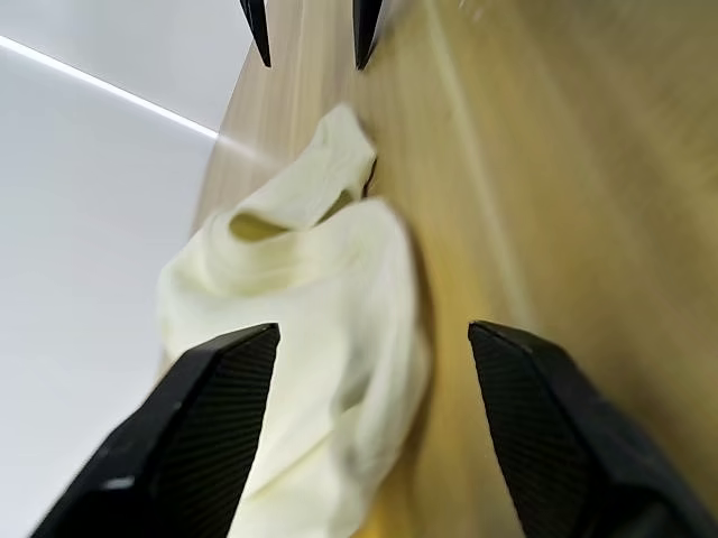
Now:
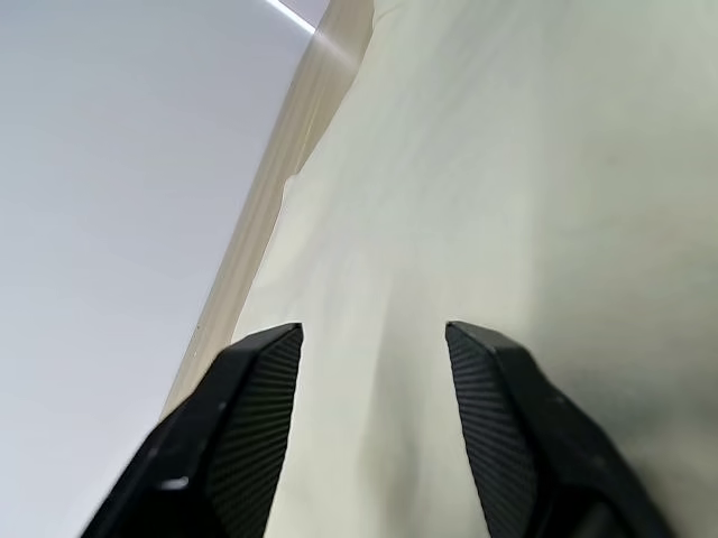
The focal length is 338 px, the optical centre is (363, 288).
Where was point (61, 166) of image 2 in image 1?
out of view
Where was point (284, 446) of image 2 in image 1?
on the gripper
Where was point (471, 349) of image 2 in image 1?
on the gripper
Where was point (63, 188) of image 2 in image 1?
out of view
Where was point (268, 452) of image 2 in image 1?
on the gripper
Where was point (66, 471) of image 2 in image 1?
out of view
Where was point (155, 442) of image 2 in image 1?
on the gripper
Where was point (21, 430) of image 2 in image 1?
out of view
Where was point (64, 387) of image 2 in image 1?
out of view
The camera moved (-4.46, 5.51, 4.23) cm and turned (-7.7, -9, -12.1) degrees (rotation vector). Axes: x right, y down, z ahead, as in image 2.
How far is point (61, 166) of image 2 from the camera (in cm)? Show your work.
In image 1: out of view, so can't triangulate
Estimated depth ≈ 53.7 cm
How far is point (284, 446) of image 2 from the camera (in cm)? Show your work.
In image 1: it moves with the camera, so can't triangulate
Estimated depth ≈ 8.5 cm
